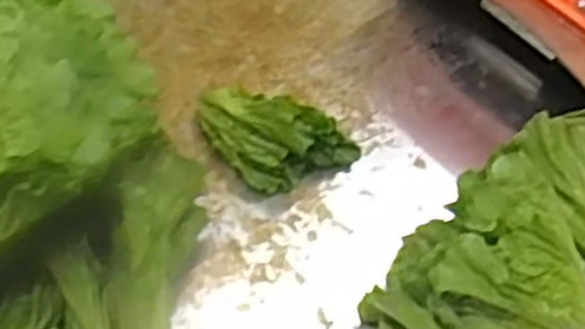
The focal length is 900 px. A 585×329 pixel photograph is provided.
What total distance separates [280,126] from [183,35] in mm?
166

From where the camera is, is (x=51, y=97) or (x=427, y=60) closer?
(x=51, y=97)

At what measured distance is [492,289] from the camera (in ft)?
1.896

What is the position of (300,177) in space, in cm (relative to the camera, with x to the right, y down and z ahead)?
(0.6, 1.0, 68.4)

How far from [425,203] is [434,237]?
0.165 feet

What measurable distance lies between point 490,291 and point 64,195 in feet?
0.909

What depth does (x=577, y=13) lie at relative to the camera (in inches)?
25.29

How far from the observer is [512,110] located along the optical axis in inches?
29.61

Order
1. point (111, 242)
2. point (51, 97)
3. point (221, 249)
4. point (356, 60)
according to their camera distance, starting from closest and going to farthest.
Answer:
point (51, 97), point (111, 242), point (221, 249), point (356, 60)

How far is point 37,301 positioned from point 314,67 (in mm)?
319

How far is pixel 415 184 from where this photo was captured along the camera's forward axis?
69.6cm

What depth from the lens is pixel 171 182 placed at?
57.6 cm

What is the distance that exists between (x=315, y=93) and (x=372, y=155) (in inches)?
2.89

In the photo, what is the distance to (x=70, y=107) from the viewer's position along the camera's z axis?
50.8cm

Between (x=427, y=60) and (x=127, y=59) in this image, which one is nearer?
(x=127, y=59)

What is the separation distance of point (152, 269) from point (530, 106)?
364 millimetres

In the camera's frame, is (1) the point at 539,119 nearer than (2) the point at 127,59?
No

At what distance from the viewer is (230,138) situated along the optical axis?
67.3cm

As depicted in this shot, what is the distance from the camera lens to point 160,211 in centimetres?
57.0

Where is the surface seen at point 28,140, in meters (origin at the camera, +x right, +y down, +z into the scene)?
(-0.132, -0.012, 0.448)

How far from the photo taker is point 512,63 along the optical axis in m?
0.782

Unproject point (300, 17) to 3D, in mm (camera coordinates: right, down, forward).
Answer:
(7, -128, 780)

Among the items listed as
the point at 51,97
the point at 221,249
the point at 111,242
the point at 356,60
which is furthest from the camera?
the point at 356,60
